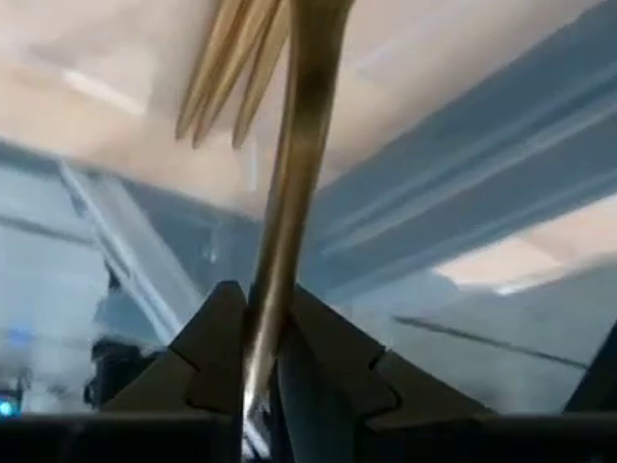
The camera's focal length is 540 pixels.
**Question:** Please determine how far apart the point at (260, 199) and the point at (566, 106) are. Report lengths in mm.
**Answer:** Roughly 118 millimetres.

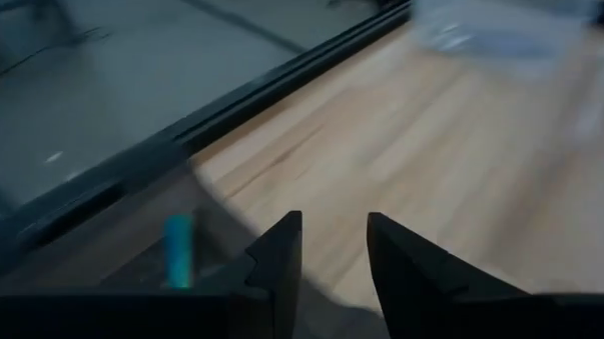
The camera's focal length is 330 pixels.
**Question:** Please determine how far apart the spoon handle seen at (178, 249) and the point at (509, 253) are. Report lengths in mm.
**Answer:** Roughly 251 millimetres.

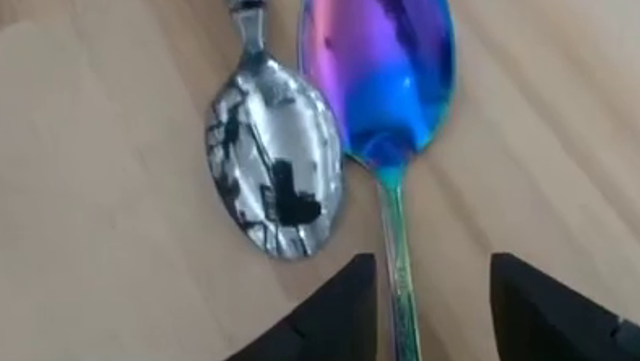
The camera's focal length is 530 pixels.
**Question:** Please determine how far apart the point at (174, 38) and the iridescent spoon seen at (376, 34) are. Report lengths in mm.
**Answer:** Roughly 63 millimetres.

